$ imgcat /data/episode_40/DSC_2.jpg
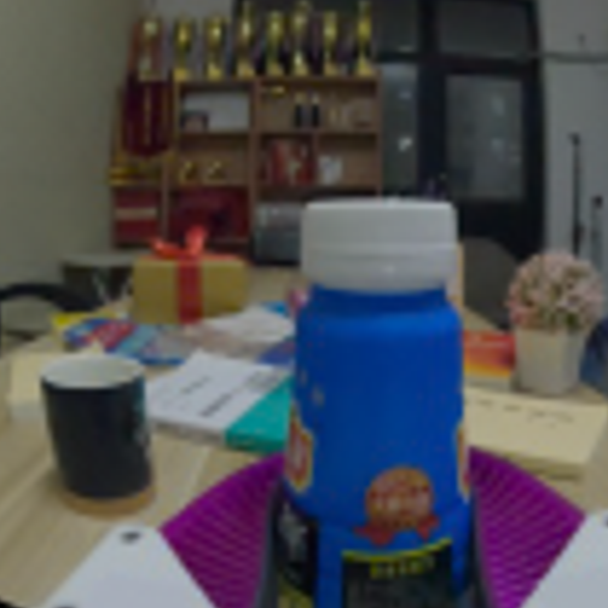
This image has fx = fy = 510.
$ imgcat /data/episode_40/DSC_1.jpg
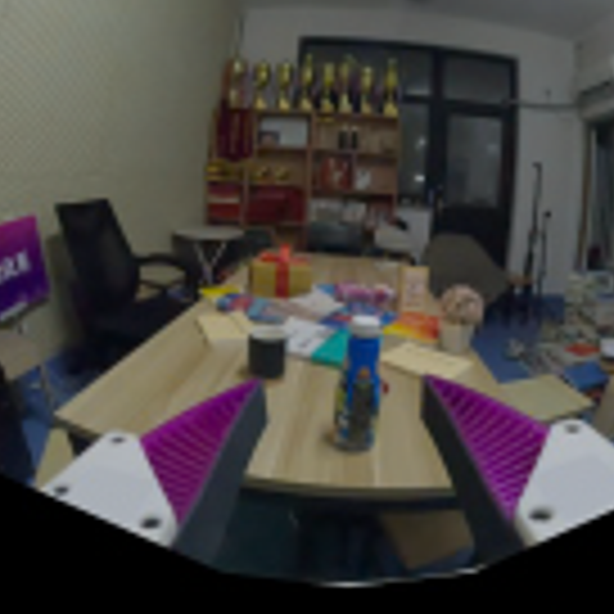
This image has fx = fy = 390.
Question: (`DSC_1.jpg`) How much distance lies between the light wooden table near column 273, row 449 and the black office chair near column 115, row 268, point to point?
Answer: 5.4 feet

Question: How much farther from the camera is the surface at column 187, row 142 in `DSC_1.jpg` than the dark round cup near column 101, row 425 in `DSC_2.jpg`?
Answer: 9.3 feet

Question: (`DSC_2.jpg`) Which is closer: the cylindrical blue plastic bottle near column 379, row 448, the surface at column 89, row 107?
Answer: The cylindrical blue plastic bottle near column 379, row 448

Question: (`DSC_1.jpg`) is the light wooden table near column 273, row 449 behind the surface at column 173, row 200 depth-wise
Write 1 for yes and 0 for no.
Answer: 0

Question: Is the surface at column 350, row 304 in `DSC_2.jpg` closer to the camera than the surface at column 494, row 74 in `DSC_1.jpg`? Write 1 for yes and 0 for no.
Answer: 1

